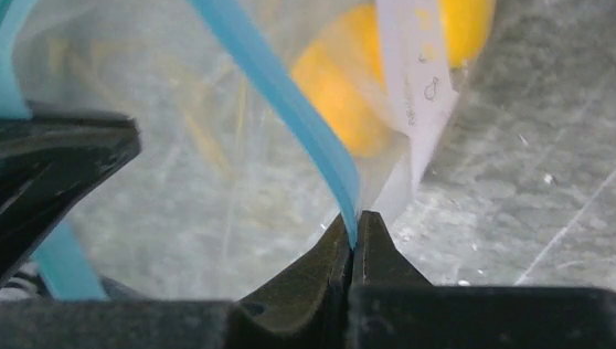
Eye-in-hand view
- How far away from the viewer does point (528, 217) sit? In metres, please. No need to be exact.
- 0.30 m
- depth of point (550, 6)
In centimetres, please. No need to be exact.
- 27 cm
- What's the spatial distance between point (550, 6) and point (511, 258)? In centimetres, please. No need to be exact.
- 16 cm
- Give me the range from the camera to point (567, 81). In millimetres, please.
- 270 mm
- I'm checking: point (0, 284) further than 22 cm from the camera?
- nope
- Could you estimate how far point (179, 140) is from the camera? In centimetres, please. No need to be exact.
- 43 cm
